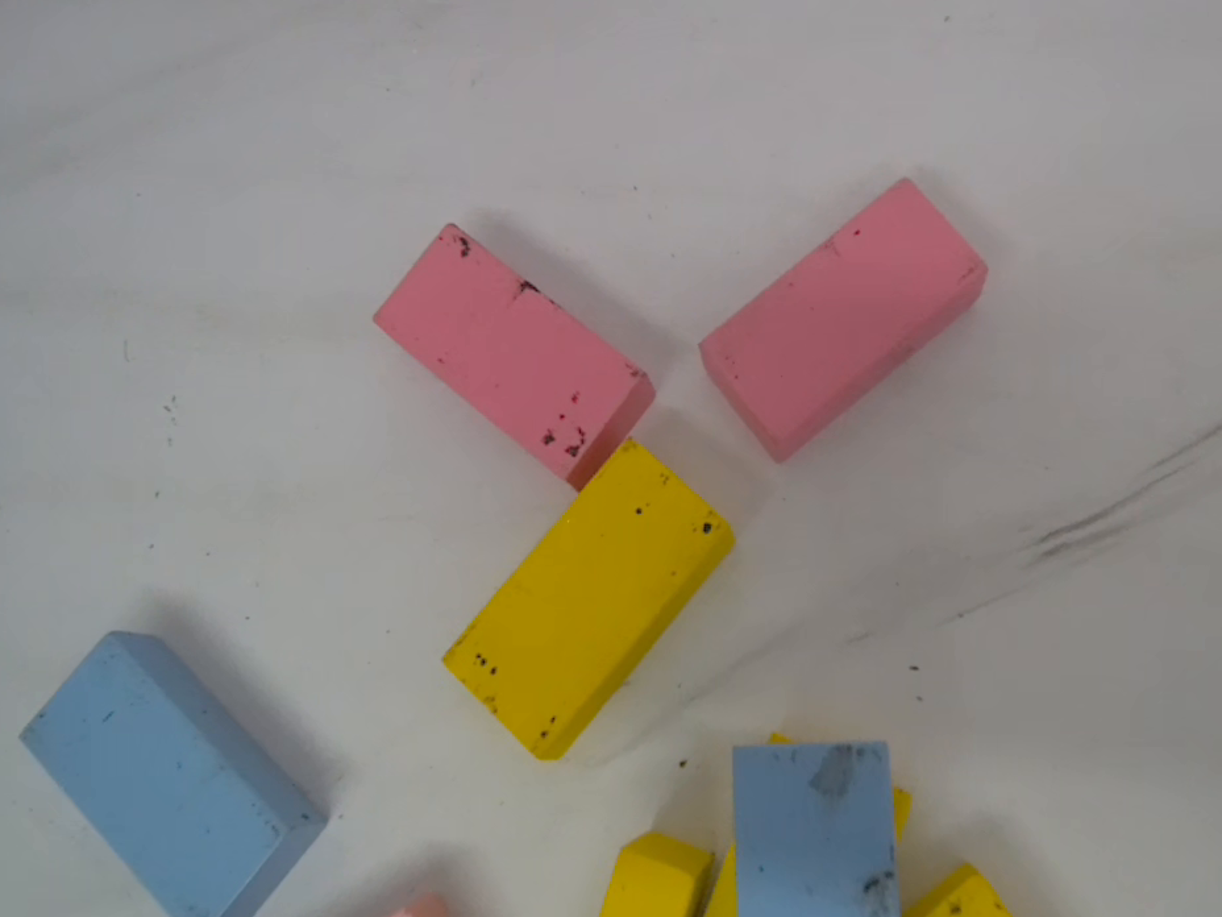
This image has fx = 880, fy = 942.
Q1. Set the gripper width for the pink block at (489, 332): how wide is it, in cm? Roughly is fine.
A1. 3 cm.

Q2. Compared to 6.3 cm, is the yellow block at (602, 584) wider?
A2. Nope.

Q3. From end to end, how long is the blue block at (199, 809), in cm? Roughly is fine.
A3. 6 cm.

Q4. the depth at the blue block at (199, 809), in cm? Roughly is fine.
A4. 18 cm.

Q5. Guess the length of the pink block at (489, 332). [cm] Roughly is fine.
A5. 6 cm.

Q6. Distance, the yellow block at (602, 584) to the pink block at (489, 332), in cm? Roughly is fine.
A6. 6 cm.

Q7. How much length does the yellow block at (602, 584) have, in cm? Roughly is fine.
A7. 6 cm.

